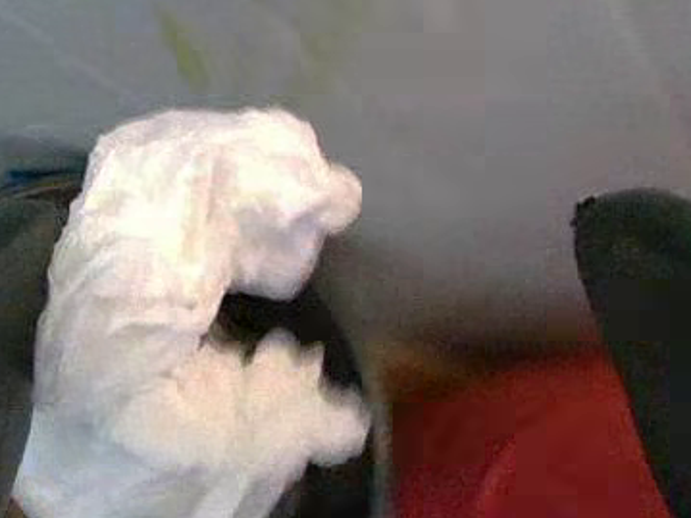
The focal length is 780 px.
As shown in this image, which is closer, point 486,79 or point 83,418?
point 83,418

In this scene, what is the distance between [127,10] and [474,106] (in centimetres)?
12.0

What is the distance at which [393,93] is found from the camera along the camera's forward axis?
10.51 inches

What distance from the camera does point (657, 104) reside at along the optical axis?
0.238m

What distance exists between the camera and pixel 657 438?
0.298ft

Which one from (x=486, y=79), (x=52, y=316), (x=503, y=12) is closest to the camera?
(x=52, y=316)

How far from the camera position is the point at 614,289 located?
0.097 m

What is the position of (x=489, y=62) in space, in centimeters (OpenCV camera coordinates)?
(4.3, -5.9, 23.2)

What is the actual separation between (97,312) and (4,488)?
2.3 cm

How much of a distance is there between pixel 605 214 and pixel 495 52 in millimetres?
138

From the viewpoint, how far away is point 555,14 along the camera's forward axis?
0.655 ft

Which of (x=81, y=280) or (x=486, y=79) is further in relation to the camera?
(x=486, y=79)

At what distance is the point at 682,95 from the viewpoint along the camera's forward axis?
0.230 m

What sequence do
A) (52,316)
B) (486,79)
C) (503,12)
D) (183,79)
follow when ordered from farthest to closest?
(183,79) → (486,79) → (503,12) → (52,316)

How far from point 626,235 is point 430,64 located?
158 mm

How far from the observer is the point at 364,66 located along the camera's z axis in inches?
9.89

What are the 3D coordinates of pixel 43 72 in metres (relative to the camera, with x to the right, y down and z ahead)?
(-0.127, -0.078, 0.315)

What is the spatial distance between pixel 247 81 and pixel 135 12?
0.052 m

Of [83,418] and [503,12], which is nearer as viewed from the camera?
[83,418]

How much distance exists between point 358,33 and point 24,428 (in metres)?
0.170

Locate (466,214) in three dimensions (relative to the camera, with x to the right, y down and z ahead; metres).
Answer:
(0.058, -0.022, 0.383)

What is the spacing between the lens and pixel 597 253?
0.332ft

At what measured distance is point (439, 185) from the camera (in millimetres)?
355
